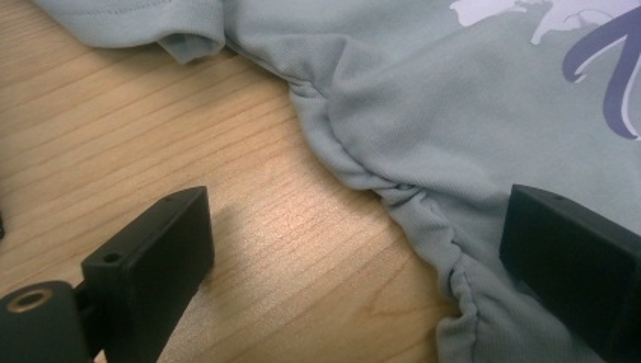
- larger camera distance the T-shirt near 454,97 or point 207,74: Point 207,74
- measured depth of point 520,14: 11.5cm
- real distance the T-shirt near 454,97 to point 384,56: 2.6cm
- nearer the camera, point 457,277 or point 384,56: Point 457,277
